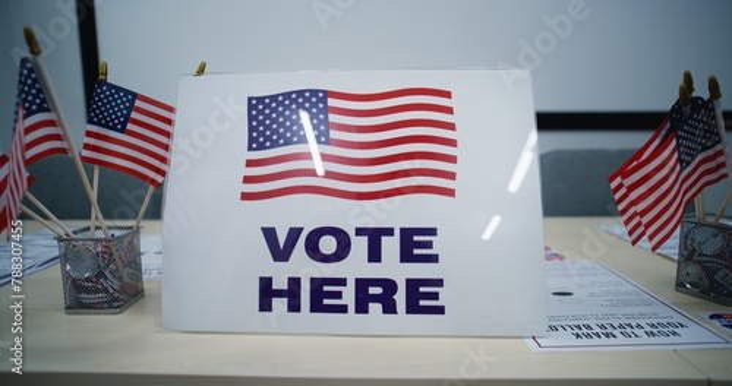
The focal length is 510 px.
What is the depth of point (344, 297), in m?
0.571
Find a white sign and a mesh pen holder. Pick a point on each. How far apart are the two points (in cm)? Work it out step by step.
White sign: at (356, 205), depth: about 58.3 cm
Mesh pen holder: at (101, 271), depth: about 61.2 cm
Difference in the image plane: about 31.6 cm
Depth difference = 61.2 - 58.3 = 2.9 cm
Total distance = sqrt(difference in the image plane^2 + depth difference^2) = sqrt(31.6^2 + 2.9^2) = 31.7 cm
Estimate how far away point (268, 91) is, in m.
0.625
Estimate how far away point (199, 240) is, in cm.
58.5
